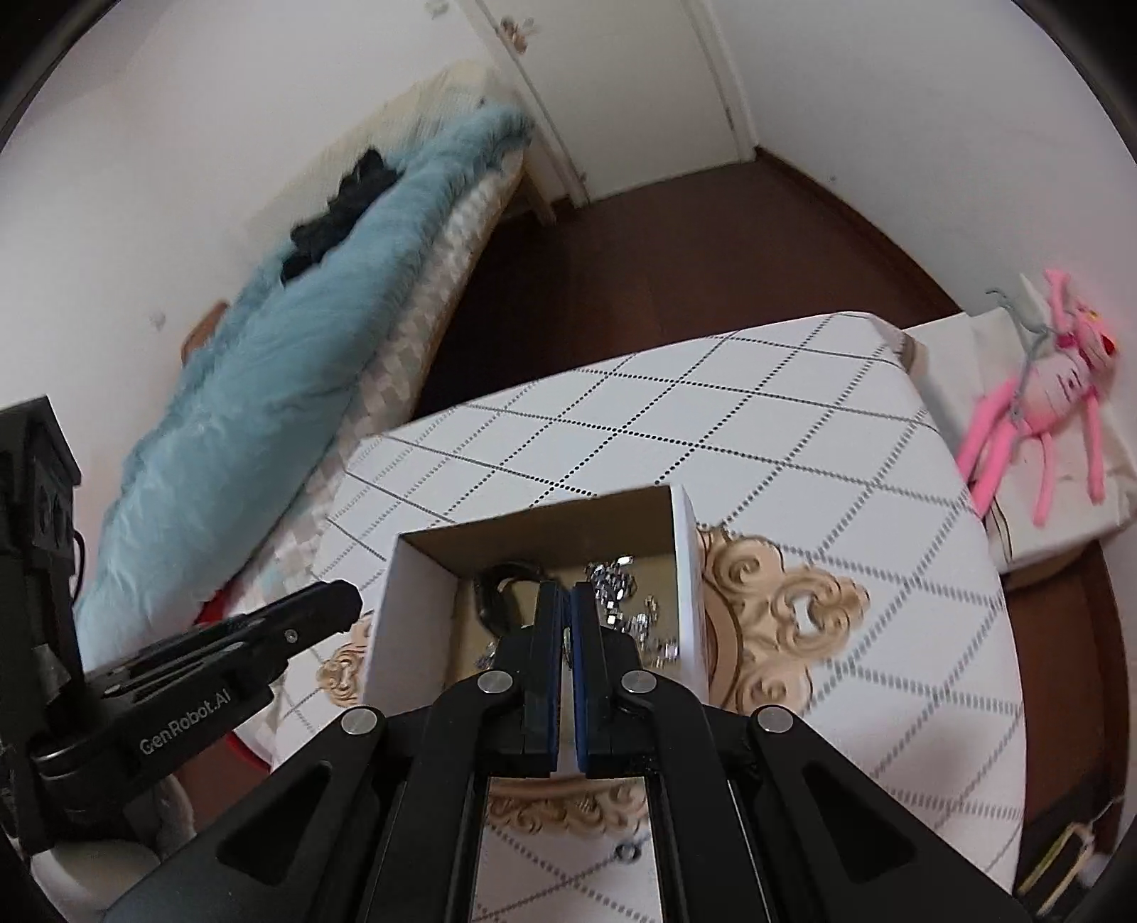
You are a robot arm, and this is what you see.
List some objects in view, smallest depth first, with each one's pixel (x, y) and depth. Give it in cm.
- small metal ring: [628, 852]; 16.7 cm
- white cardboard box: [426, 636]; 26.2 cm
- bed: [221, 507]; 35.3 cm
- blue fluffy blanket: [250, 414]; 39.3 cm
- black cloth: [369, 177]; 108.4 cm

